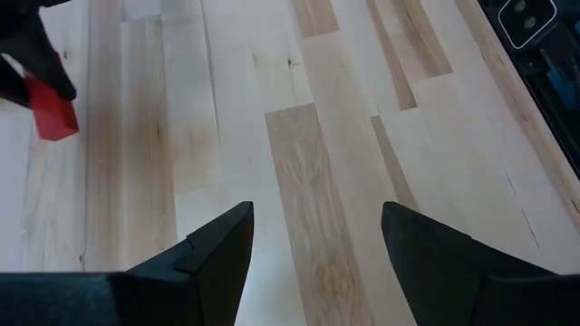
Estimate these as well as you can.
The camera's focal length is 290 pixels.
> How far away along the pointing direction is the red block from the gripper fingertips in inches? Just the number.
5.0
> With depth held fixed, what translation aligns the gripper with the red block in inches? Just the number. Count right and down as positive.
(-7.7, -0.5)
